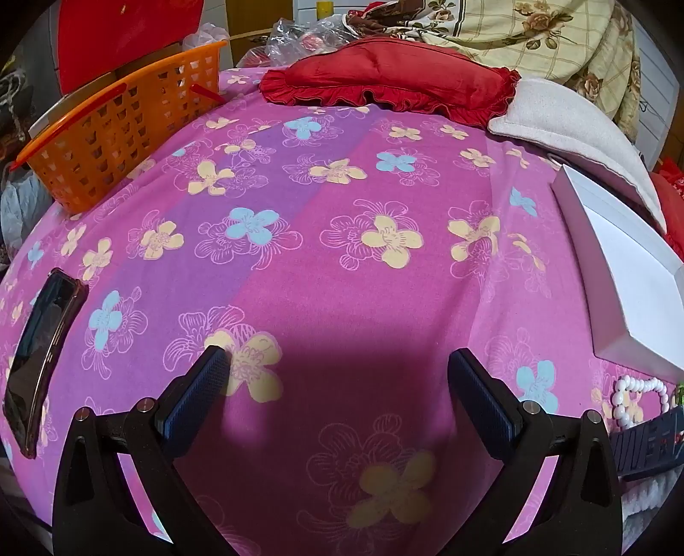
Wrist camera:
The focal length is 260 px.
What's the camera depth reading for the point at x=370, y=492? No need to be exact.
Approximately 79 mm.
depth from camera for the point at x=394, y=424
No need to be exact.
Approximately 96 mm.
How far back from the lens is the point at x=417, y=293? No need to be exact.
Approximately 132 mm.
